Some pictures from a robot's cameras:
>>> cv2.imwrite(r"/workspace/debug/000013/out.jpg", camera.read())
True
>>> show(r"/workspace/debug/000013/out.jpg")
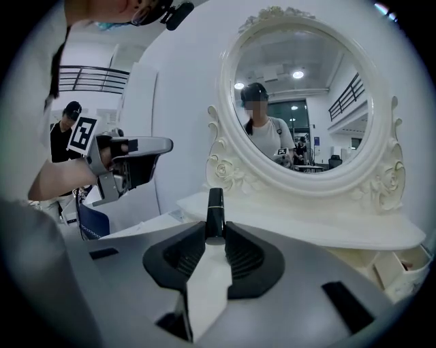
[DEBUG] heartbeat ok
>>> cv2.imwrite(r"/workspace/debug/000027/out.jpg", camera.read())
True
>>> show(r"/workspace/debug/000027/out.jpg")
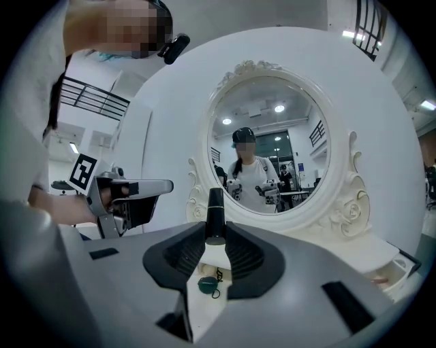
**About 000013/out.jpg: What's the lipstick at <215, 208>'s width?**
Approximately 2.0 cm

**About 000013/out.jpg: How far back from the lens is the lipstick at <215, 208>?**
Approximately 11.5 cm

